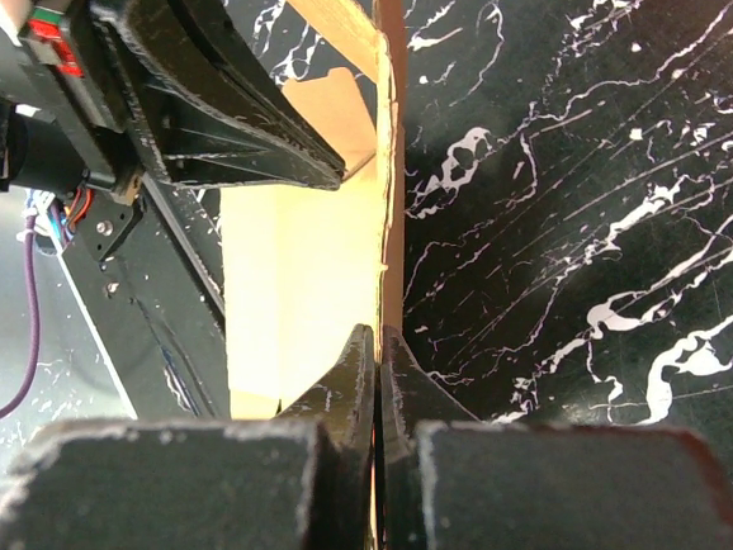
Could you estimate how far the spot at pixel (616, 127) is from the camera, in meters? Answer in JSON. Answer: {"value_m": 0.267}
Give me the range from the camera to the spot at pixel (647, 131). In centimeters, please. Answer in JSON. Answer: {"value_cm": 26.0}
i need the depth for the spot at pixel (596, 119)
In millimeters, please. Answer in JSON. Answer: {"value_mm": 272}
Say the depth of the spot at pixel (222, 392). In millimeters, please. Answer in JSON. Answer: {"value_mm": 388}
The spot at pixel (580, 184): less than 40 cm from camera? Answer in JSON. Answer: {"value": true}
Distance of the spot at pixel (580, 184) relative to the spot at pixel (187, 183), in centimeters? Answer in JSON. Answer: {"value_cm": 20.8}
